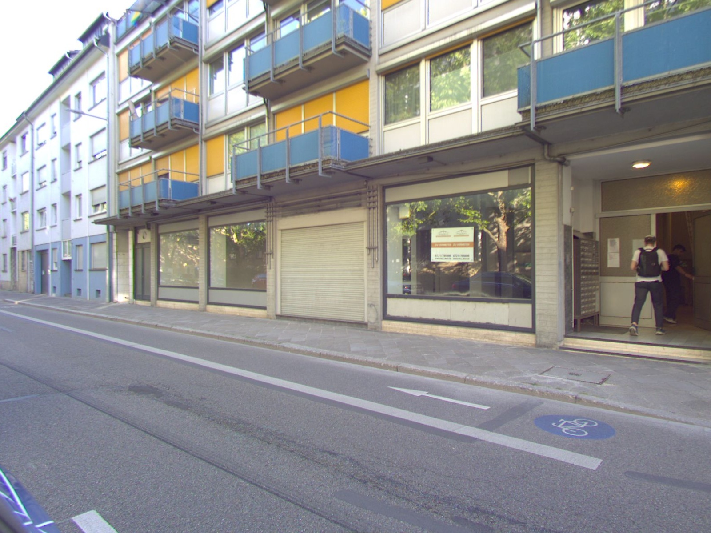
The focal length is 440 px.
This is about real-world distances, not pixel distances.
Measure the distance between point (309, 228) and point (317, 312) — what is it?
2.23m

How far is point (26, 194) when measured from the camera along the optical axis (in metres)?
33.1

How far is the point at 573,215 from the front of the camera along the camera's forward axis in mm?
8243

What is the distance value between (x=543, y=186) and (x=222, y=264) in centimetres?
1179

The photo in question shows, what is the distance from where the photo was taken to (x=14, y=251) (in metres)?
37.1

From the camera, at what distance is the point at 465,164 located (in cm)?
897

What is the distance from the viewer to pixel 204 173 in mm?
15831

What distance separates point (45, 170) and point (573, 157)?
33.6 meters

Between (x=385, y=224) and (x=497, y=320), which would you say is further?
(x=385, y=224)

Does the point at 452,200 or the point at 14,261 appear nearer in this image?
the point at 452,200

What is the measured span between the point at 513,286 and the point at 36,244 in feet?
105

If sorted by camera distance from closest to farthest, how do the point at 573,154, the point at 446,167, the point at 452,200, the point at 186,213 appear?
the point at 573,154, the point at 446,167, the point at 452,200, the point at 186,213

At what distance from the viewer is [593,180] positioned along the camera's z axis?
371 inches

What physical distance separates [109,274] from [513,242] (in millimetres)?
18558

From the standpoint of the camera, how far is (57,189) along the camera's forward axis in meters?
27.9

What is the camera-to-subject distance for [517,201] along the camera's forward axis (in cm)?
995

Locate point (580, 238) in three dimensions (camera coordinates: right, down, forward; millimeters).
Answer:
(4475, -544, 8764)

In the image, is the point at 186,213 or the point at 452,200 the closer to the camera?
the point at 452,200

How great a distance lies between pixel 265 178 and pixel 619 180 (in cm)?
807

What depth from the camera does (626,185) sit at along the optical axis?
9.17m

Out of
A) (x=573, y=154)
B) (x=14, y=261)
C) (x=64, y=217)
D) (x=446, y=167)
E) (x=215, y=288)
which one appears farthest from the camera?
(x=14, y=261)

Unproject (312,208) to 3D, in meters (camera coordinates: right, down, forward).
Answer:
(-1.18, -1.55, 12.10)

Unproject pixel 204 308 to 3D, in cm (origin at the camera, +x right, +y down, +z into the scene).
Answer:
(-533, 143, 1576)
